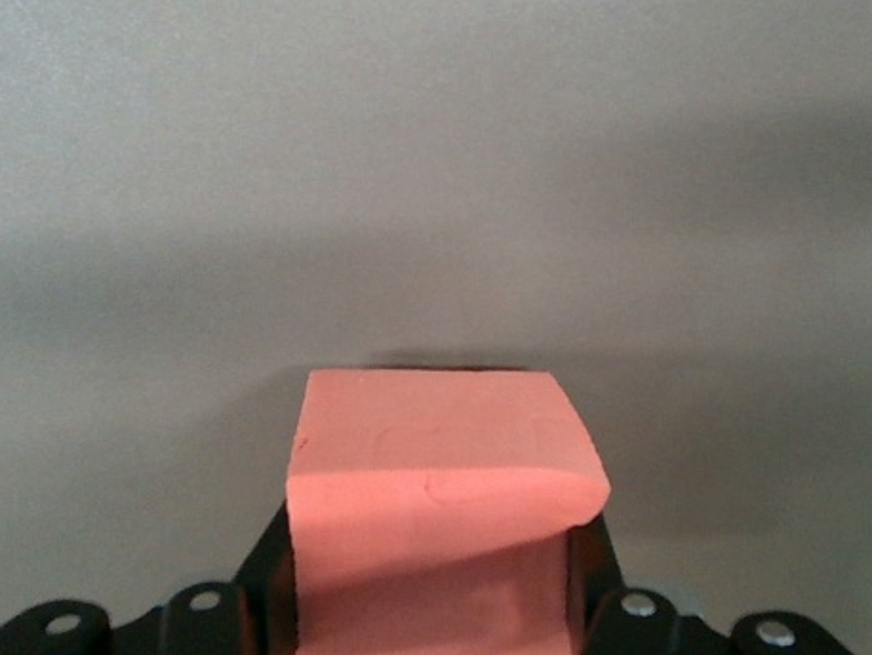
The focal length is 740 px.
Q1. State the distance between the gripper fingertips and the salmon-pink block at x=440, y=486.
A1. 39 mm.

